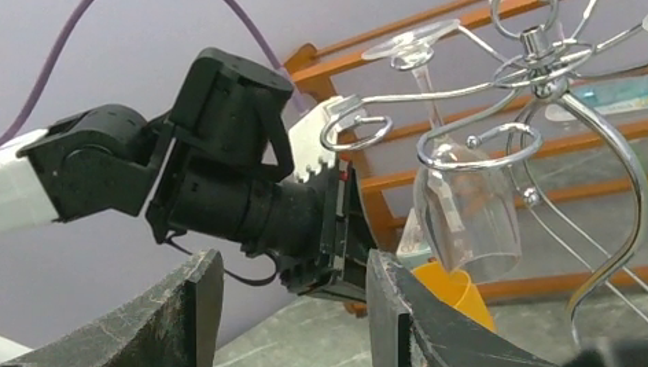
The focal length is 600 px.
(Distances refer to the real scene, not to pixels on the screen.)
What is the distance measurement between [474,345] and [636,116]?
0.567m

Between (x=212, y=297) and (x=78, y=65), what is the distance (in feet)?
2.118

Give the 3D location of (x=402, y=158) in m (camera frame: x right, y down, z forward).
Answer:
(0.106, -0.033, 0.804)

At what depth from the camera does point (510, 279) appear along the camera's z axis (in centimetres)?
68.0

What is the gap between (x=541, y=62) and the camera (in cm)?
32.1

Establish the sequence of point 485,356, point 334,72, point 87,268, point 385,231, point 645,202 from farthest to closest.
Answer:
point 385,231
point 87,268
point 334,72
point 645,202
point 485,356

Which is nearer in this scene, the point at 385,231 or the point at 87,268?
the point at 87,268

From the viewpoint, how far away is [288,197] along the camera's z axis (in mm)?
431

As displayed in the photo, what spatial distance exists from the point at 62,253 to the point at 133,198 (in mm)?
408

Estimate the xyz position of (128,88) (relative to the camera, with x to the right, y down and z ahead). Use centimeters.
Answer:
(-23.8, -11.5, 72.3)

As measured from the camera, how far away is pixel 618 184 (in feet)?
2.327

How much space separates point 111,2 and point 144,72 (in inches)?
3.44

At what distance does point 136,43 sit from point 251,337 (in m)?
0.411

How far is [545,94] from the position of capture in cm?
33.1

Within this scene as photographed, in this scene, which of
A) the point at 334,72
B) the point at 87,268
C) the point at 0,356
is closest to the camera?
the point at 0,356

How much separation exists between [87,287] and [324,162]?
1.511 feet

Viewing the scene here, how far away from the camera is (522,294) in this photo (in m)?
0.636

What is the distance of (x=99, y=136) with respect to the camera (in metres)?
0.389

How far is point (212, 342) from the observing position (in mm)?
133

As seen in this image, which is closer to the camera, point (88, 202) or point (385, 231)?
point (88, 202)

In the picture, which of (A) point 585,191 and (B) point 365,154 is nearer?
(A) point 585,191

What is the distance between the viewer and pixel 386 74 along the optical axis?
79.8 centimetres

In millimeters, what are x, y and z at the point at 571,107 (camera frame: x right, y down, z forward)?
(135, -41, 325)
